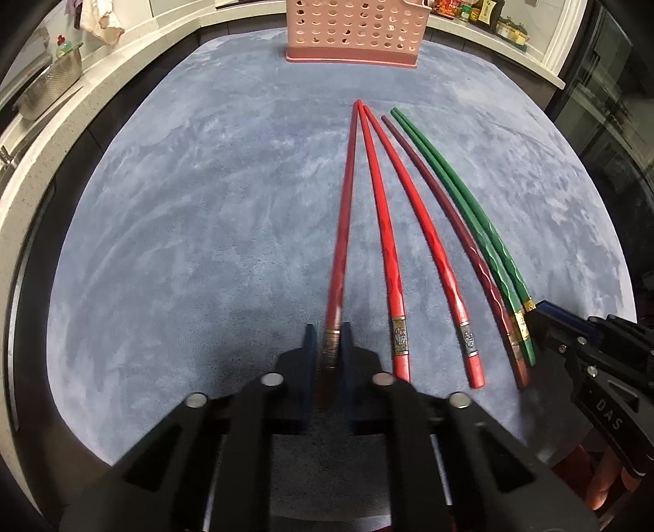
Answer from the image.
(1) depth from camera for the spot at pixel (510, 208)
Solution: The camera is 16.4 centimetres from the spot at pixel (510, 208).
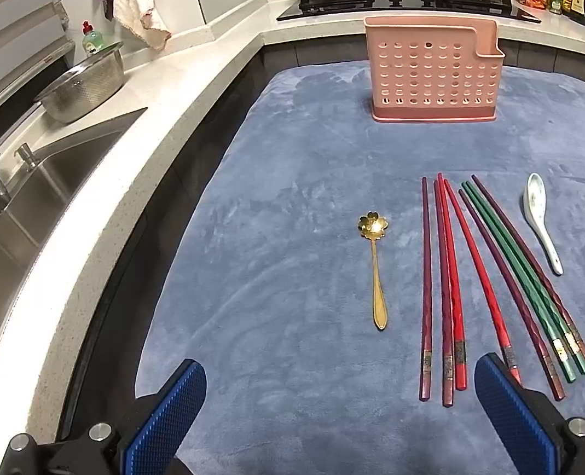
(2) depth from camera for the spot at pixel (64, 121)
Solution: The camera is 67.0 centimetres from the spot at pixel (64, 121).
